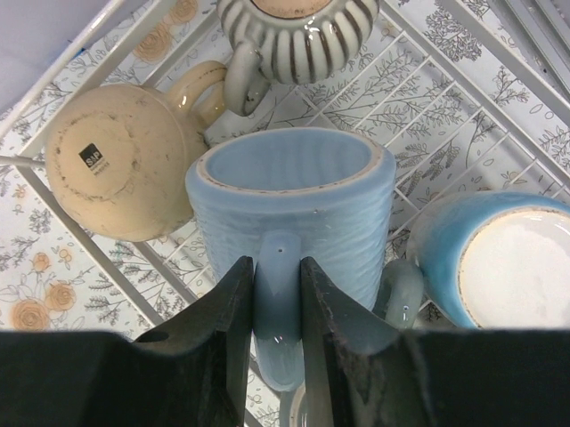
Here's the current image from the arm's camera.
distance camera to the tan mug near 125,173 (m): 0.211
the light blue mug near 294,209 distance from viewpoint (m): 0.144
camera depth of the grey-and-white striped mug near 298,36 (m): 0.217
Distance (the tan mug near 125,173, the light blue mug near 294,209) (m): 0.116
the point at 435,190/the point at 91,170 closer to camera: point at 91,170
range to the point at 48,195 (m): 0.253
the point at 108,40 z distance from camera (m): 0.350
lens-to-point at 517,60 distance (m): 0.215
